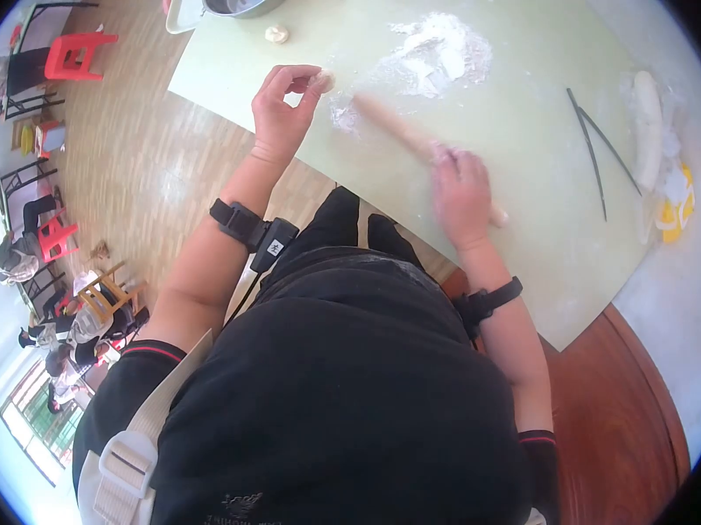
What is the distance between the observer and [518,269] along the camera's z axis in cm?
41.3

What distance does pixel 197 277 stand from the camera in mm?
259

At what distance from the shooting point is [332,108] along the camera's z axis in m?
0.33

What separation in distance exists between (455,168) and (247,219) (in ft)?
0.83

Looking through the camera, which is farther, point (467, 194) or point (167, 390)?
point (467, 194)

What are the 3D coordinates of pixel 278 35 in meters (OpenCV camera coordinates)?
(-0.097, -0.316, 0.265)

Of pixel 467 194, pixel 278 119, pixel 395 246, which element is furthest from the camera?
pixel 395 246

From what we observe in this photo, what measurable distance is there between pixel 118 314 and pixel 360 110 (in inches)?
70.41

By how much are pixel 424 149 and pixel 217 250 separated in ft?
0.97

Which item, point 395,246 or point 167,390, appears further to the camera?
point 395,246

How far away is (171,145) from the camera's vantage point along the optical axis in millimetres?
1049

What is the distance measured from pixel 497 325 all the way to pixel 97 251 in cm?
227.1

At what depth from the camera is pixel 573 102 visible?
0.850 ft

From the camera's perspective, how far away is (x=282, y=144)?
0.867ft

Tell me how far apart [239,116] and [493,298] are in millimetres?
450

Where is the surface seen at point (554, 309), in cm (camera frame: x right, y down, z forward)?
(43.0, 10.0, 44.3)

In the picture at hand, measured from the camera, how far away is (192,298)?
0.856 feet

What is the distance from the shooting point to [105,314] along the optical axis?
1131 millimetres

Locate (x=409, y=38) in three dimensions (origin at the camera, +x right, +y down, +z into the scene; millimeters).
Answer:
(85, -303, 264)

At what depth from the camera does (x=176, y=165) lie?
109.6cm

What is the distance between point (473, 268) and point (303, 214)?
3.157 ft

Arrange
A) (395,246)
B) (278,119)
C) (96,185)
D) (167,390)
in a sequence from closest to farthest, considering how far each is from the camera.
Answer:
(167,390) < (278,119) < (395,246) < (96,185)

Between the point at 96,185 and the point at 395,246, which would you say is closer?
the point at 395,246
